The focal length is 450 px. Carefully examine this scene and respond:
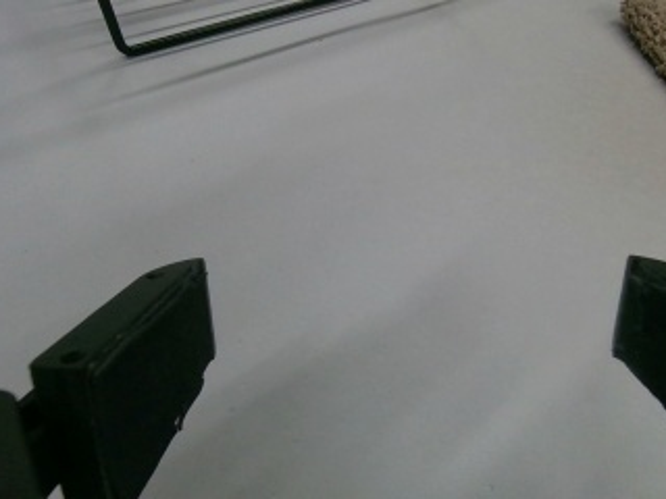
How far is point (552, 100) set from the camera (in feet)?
0.713

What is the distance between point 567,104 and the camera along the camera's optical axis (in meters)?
0.217

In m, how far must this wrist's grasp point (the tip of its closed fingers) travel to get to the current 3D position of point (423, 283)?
0.042

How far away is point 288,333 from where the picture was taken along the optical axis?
13.9 cm

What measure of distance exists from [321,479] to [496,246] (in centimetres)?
10.0

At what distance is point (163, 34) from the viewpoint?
22.1 centimetres

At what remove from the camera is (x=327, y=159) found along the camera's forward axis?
0.182 meters

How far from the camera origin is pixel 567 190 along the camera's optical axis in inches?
7.19

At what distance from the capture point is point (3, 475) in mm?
51

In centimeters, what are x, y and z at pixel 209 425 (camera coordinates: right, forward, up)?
(-3.3, 12.3, -4.7)

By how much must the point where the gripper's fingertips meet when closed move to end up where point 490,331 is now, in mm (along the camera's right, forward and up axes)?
(33, 31, -19)

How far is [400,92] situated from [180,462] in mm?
174

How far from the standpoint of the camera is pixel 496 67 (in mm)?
230

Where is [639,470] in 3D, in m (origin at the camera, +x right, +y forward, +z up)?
(0.088, 0.122, -0.064)

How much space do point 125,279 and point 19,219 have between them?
0.144 feet

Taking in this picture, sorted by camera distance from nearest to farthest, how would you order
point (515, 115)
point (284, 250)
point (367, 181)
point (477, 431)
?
point (477, 431), point (284, 250), point (367, 181), point (515, 115)

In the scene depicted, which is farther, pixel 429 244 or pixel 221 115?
pixel 221 115

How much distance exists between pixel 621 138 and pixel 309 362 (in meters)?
0.184

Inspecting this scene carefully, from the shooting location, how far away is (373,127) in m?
0.195

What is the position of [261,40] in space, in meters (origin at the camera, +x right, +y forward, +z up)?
(-0.035, 0.225, 0.103)

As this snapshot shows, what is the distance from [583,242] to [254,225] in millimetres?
124

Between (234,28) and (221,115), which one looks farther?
(234,28)

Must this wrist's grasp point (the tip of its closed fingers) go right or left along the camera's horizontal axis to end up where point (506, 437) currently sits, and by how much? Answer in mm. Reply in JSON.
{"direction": "right", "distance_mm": 31}

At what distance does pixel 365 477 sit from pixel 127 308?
0.256 ft

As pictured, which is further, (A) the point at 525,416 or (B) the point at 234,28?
(B) the point at 234,28

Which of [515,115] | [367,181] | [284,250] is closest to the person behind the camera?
[284,250]

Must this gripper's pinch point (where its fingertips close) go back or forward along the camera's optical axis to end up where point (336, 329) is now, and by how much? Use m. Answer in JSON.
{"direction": "forward", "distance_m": 0.028}
